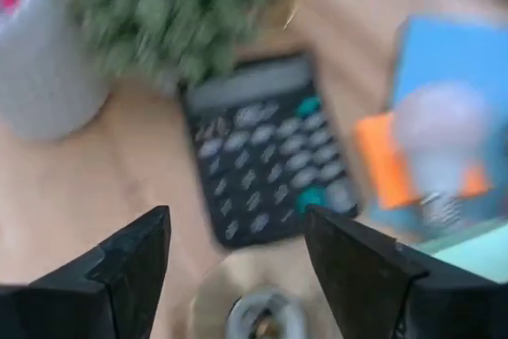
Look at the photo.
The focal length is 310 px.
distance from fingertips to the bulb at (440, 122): 21 centimetres
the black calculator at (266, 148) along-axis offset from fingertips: 14 centimetres
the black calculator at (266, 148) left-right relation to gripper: right
